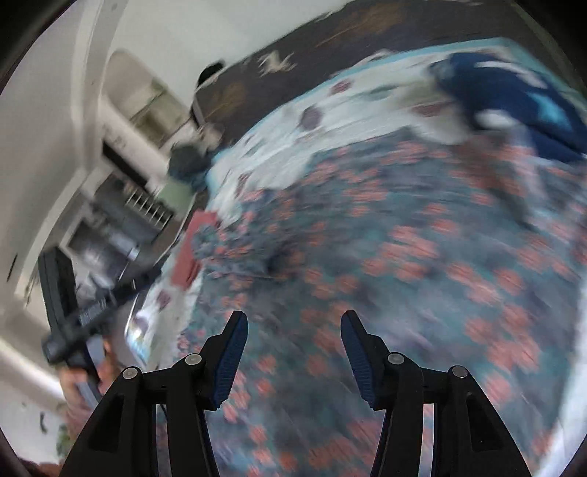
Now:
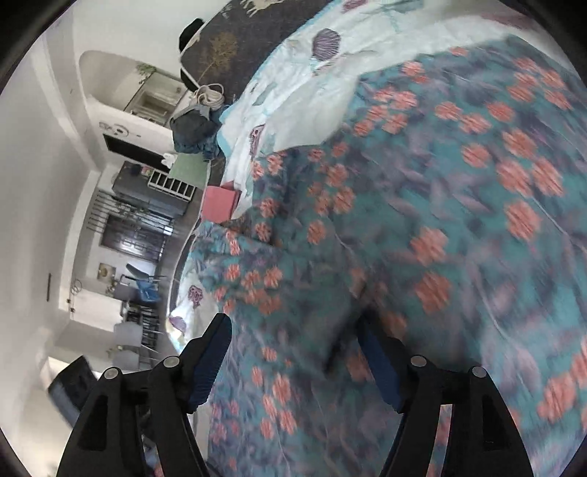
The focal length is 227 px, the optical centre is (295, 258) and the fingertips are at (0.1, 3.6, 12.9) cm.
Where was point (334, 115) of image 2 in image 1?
[296, 174]
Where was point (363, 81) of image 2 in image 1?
[317, 155]
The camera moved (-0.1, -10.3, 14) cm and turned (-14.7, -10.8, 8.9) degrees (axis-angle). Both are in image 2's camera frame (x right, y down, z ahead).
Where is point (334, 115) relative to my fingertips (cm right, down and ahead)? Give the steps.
In image 1: (296, 174)
Lens distortion: too large to triangulate
Depth ≈ 18.5 cm
Right of the camera ≈ 3.8 cm
Down from the camera ≈ -13.9 cm
Offset = (right, down, depth) − fingertips = (3.8, -13.9, 18.5) − (0.1, 3.6, 12.9) = (3.7, -17.5, 5.6) cm
Is that point where the fingertips would close? no
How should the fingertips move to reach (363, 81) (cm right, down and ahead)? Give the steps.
In image 1: (317, 155)
Lens distortion: too large to triangulate
Depth ≈ 14.8 cm
Right of the camera ≈ 6.0 cm
Down from the camera ≈ -15.6 cm
Offset = (right, down, depth) − fingertips = (6.0, -15.6, 14.8) − (0.1, 3.6, 12.9) = (5.9, -19.2, 1.9) cm
Is that point where the fingertips would close? no
